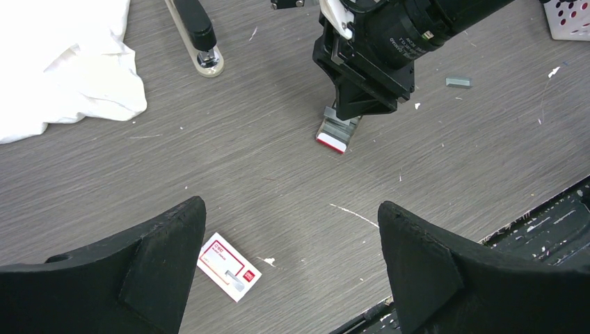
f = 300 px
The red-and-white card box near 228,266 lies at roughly 32.0 cm from the camera.
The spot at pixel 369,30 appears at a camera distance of 23.5 cm.
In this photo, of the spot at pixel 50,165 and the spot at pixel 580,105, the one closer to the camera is the spot at pixel 50,165.
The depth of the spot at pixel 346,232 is 35.6 cm.
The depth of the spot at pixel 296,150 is 37.0 cm.
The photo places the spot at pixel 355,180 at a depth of 37.1 cm.
